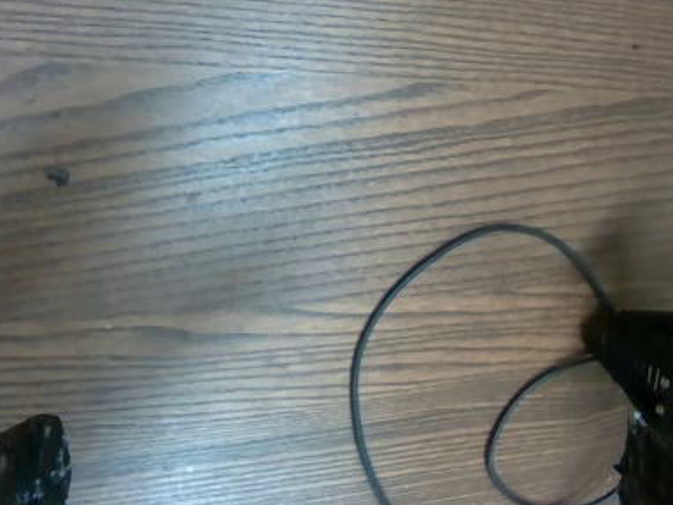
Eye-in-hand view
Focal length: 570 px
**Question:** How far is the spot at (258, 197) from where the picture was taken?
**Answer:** 29.4 centimeters.

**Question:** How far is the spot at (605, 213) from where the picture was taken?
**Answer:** 35.9 centimeters.

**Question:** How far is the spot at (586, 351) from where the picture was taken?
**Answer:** 37.0 centimeters.

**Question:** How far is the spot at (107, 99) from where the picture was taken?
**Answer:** 26.8 centimeters.

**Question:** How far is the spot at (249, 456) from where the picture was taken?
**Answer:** 31.3 centimeters.

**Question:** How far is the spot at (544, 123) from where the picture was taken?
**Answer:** 33.7 centimeters.

